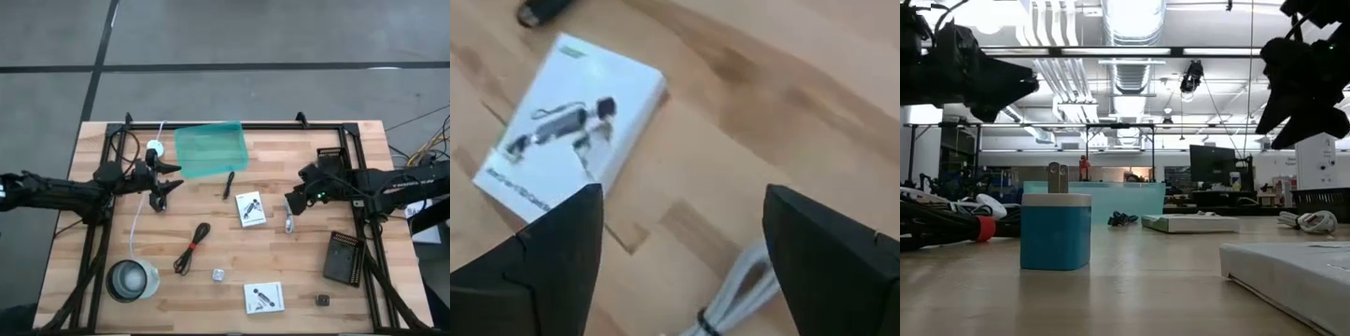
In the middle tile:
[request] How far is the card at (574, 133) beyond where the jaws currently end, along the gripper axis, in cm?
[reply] 13.8 centimeters
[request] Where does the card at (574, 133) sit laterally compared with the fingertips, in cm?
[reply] 6.1 centimeters to the left
